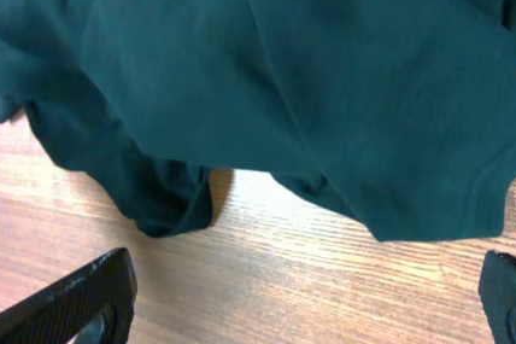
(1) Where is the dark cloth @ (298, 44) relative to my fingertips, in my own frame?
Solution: Left 1 centimeter, up 3 centimeters, forward 11 centimeters
